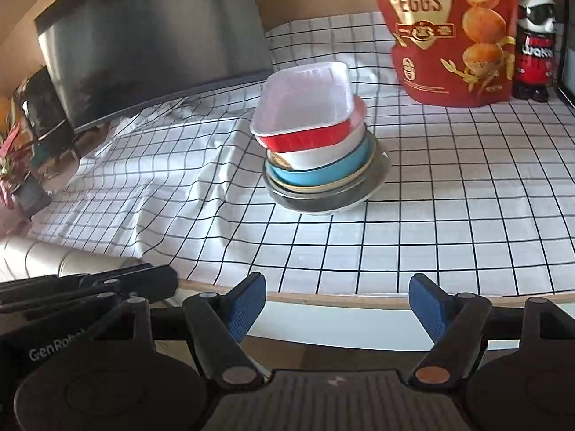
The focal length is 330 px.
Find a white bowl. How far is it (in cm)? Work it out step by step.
Position in the image: (306, 160)
Endpoints: (274, 164), (363, 137)
Apparent span = sqrt((363 - 274)**2 + (164 - 137)**2) = 93 px
Physical span ~ 11.9 cm
Distance = focal length * physical span / apparent span = 330 * 11.9 / 93 = 42.2 cm
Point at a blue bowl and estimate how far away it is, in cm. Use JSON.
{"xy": [343, 168], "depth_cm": 41.3}
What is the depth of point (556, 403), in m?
0.042
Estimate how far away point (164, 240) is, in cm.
50.3
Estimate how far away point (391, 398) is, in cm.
5.1
